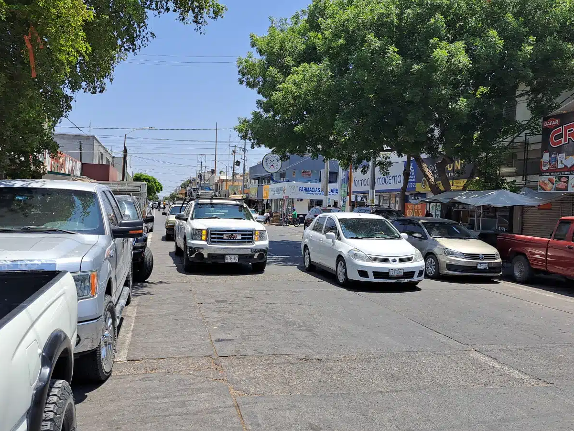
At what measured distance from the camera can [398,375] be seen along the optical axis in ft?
17.8

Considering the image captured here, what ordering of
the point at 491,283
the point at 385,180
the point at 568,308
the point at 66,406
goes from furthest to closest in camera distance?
the point at 385,180 → the point at 491,283 → the point at 568,308 → the point at 66,406

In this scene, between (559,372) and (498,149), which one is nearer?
(559,372)

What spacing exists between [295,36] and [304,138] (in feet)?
15.1

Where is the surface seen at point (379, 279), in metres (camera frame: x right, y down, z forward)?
(1.95, 1.34, 10.82)

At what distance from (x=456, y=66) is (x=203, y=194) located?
14811 millimetres

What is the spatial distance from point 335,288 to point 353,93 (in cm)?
755

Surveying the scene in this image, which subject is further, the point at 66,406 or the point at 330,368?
the point at 330,368

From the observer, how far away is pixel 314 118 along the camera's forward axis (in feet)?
57.1

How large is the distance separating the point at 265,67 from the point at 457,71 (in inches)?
355

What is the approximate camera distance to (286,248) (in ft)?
68.1

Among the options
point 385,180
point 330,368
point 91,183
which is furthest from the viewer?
point 385,180

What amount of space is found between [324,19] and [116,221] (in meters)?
16.1

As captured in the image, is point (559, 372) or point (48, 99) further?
point (48, 99)

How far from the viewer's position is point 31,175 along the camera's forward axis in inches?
449

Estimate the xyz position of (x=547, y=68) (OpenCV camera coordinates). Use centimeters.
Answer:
(825, -465, 1633)

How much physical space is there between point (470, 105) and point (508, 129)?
2.53 metres

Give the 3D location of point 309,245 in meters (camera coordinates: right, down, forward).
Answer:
(0.61, 0.80, 13.69)

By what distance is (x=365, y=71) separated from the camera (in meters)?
15.1

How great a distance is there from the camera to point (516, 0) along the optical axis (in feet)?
53.6

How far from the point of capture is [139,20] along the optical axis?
11.0 meters

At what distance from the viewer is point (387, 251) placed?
10960 millimetres

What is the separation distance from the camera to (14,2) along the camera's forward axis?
8.46 metres
